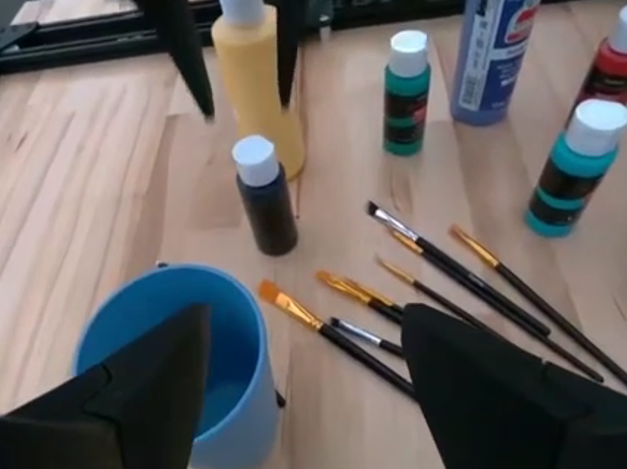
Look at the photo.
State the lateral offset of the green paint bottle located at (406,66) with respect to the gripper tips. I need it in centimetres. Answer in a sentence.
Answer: Lining my fingers up with the green paint bottle located at (406,66) takes a sideways move of 9.1 centimetres to the right.
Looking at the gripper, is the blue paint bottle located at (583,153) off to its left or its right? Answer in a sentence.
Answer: Relative to the gripper, the blue paint bottle located at (583,153) is on the right.
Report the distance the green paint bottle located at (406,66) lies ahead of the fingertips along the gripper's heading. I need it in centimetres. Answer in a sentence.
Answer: The forward offset of the green paint bottle located at (406,66) from the gripper's fingertips along the tool axis is 26.9 centimetres.
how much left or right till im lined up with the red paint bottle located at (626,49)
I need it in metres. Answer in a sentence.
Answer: The lateral shift required before the jaws line up with the red paint bottle located at (626,49) is 0.235 metres to the right.
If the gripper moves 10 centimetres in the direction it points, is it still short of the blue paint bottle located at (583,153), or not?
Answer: yes
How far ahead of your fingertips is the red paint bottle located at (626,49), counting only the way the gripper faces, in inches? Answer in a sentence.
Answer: Counting only the direction the gripper points, the red paint bottle located at (626,49) is ahead of the jaw tips by 10.0 inches.
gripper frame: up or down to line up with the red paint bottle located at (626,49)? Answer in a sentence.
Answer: For pointing at the red paint bottle located at (626,49), the required vertical shift in the gripper frame is up.
